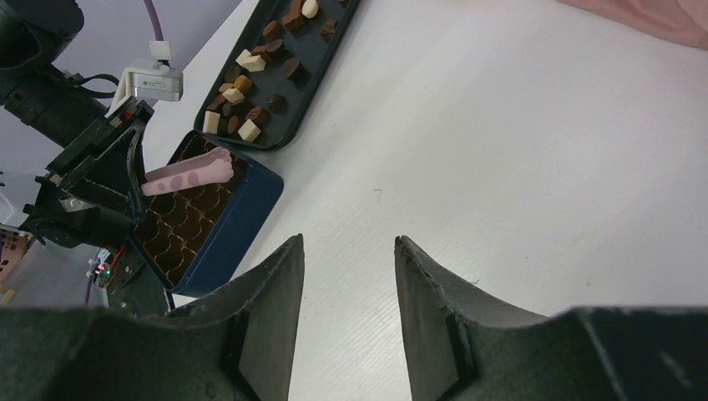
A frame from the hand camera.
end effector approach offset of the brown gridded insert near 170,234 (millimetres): 184
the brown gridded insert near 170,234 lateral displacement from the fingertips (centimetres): left 23.7
